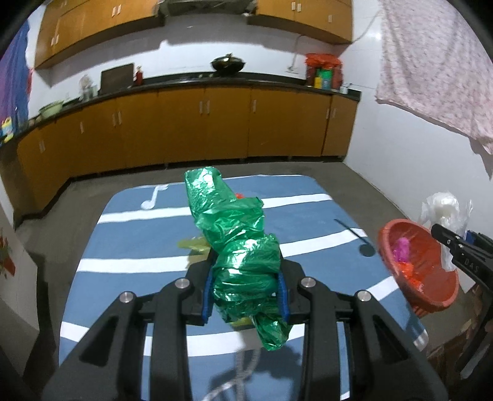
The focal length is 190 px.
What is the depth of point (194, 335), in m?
0.179
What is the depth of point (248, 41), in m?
1.472
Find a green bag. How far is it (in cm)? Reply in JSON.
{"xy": [245, 270], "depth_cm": 8.4}
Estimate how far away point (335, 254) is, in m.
0.290
